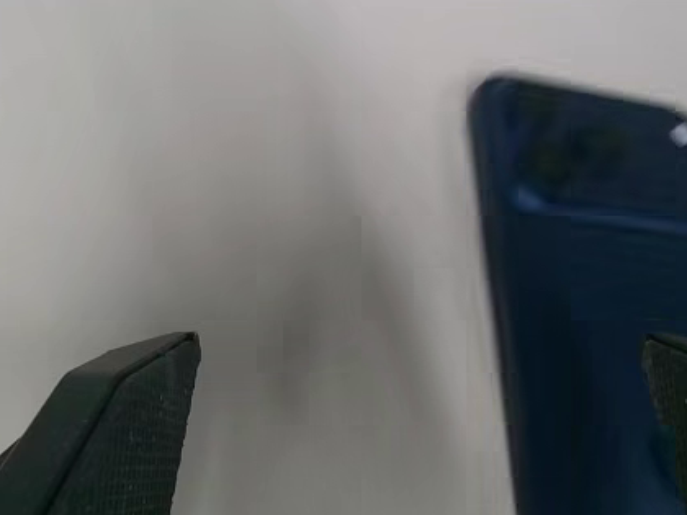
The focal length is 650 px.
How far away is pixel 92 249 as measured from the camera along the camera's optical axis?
130mm

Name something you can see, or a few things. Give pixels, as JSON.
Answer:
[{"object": "phone", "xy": [624, 393]}]

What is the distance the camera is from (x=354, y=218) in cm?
15.2

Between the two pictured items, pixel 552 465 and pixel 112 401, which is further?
pixel 552 465

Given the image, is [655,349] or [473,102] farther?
[473,102]

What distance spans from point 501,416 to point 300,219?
2.47 inches

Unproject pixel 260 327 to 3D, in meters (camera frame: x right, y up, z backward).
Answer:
(-0.017, -0.015, -0.133)

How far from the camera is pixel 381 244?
151 mm

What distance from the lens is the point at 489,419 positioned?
140mm

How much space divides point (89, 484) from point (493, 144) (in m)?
0.133

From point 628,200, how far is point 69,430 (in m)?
0.154

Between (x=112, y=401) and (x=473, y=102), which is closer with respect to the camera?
(x=112, y=401)

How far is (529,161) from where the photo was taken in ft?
0.549

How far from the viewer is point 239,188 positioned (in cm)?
14.6

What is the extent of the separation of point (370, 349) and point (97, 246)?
0.060 metres

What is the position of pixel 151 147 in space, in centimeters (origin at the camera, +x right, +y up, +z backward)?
(-4.2, 2.4, -14.4)

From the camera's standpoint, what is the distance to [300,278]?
5.56 inches

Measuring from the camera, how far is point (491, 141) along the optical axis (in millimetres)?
169
